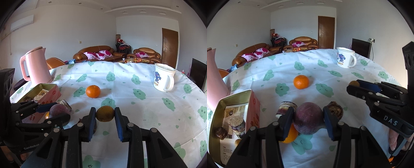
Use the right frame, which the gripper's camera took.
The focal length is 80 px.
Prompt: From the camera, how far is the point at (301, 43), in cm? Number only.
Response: 304.2

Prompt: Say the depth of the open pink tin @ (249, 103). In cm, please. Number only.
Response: 13.0

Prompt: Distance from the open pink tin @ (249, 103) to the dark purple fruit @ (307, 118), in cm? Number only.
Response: 12.6

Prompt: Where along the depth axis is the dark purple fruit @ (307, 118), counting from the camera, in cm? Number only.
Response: 9.4

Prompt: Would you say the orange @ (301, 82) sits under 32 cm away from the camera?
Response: yes

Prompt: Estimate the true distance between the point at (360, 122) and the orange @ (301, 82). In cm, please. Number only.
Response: 18.5

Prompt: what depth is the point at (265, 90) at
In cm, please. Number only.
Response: 23.3

